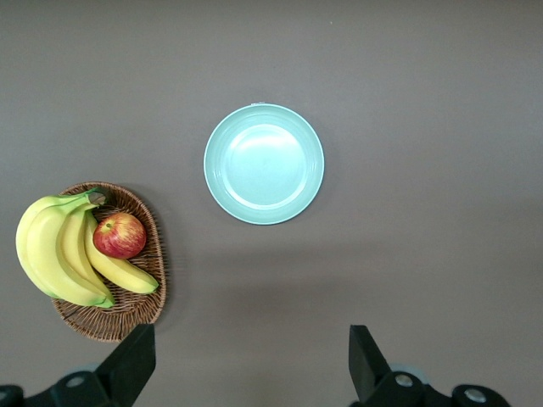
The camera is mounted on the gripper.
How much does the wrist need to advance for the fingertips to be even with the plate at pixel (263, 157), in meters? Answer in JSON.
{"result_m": 0.406}

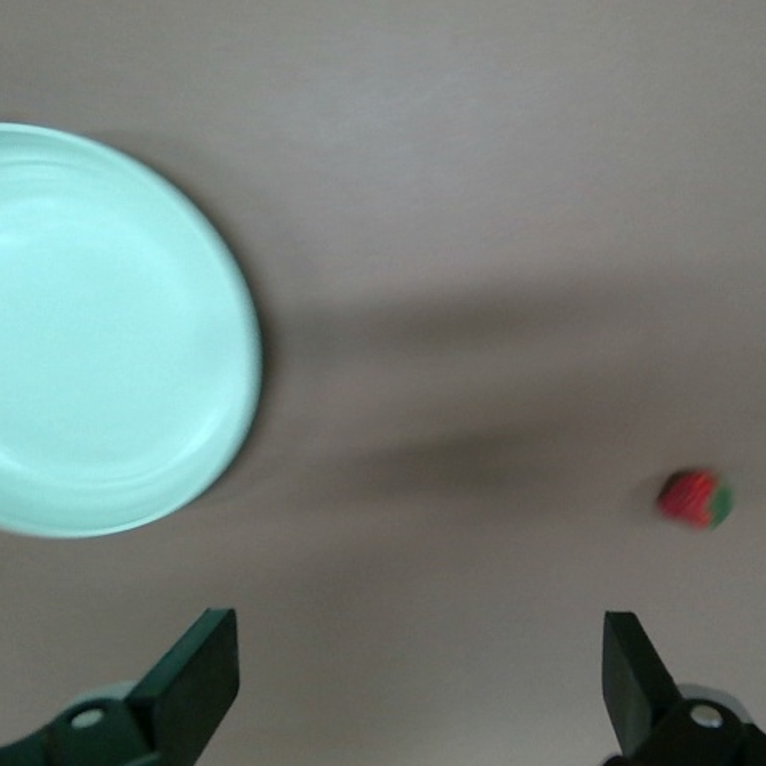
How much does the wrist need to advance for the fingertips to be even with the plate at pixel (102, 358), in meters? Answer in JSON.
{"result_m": 0.156}

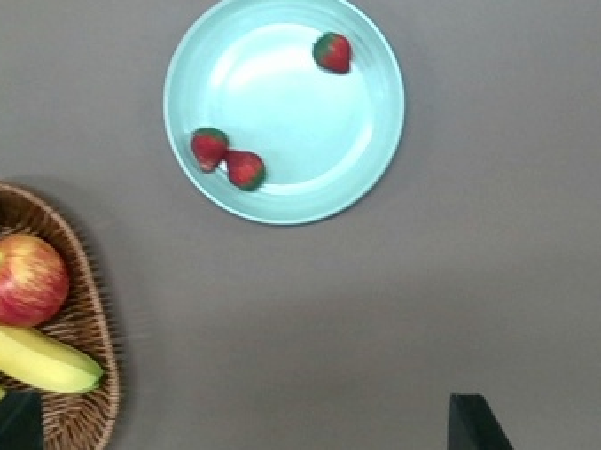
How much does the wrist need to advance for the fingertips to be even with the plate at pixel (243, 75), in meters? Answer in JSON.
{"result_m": 0.433}

